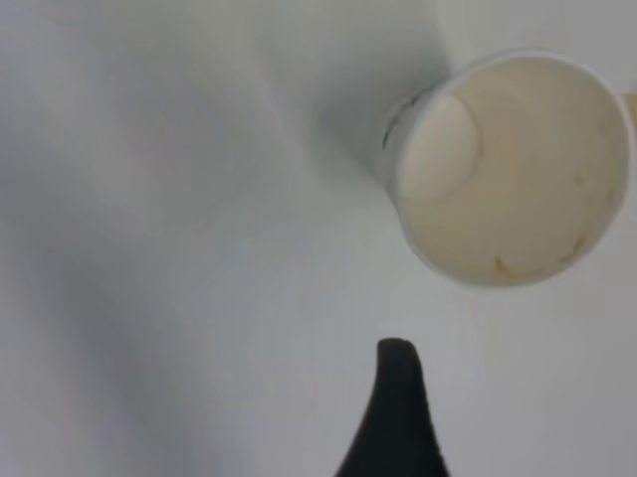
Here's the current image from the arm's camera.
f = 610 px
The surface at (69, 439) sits thirty-six centimetres from the camera.
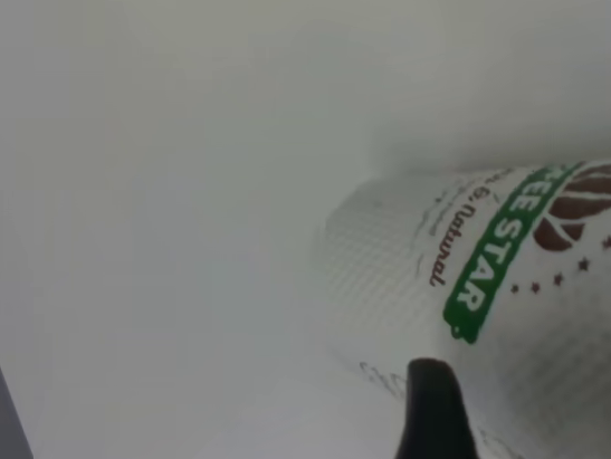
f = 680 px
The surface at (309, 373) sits twenty-eight centimetres from the camera.
